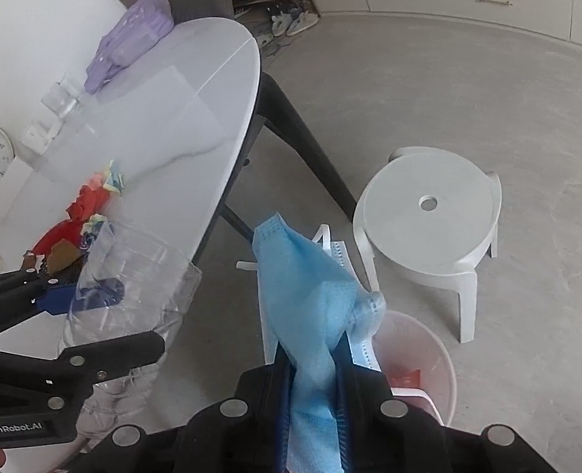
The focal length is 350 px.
Prompt: How far do you reckon the pink bin at (x=428, y=363) is from the blue face mask at (x=305, y=290)? No need to be exact.
Response: roughly 45cm

Prompt: Which one is farther, camera-wise: the pink bin at (x=428, y=363) or the blue face mask at (x=305, y=290)?
Response: the pink bin

Prompt: The spot at (x=401, y=212) is how far from the camera? No need to be exact.
Response: roughly 64cm

Prompt: Find which of the spot at (x=217, y=18) and the spot at (x=551, y=214) lies farther from the camera.
Response: the spot at (x=551, y=214)

Prompt: What's the z-distance of the spot at (x=537, y=34) from the camera? No need to be exact.
Response: roughly 121cm

Prompt: The spot at (x=380, y=216) closer than 30cm to the lens?
Response: no

